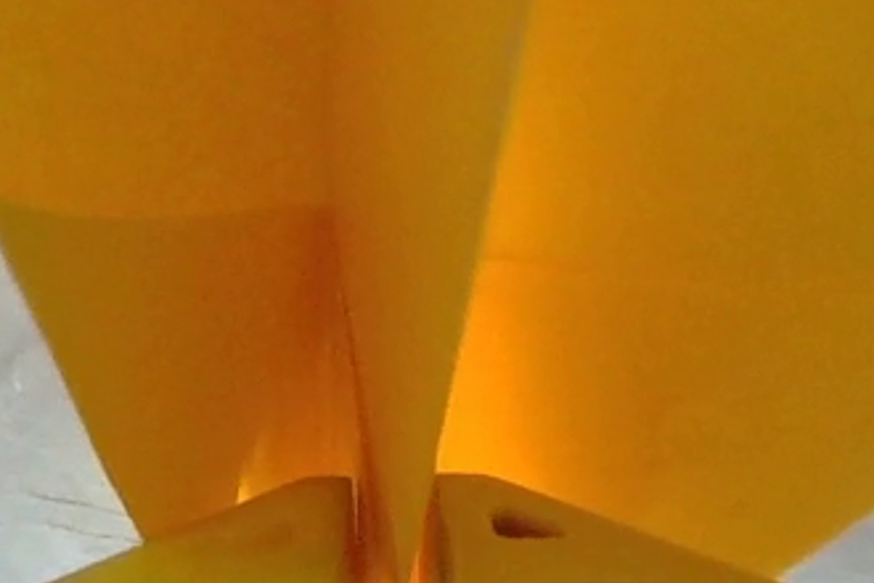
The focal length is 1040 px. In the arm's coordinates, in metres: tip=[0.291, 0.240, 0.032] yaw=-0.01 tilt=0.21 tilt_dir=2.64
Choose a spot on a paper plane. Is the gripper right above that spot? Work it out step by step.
Paper plane: at (811, 30)
Going straight down, the gripper lands at: (423, 409)
Offset right in the image: about 0.034 m
Offset up in the image: about 0.042 m
Image right, in the arm's axes = (cos(yaw), sin(yaw)) = (cos(-0.01), sin(-0.01)) = (1.000, -0.010)
Image up, in the arm's axes = (-sin(yaw), cos(yaw)) = (0.010, 1.000)
Move = offset right * image right + offset up * image up = 0.034 * (1.000, -0.010) + 0.042 * (0.010, 1.000) = (0.034, 0.042) m
Goal = tip + move = (0.291, 0.240) + (0.034, 0.042) = (0.325, 0.282) m
Length of the move = sqrt(0.034^2 + 0.042^2) = 0.054 m
Lined up (within 0.02 m)? 0.054 >= 0.02, so no
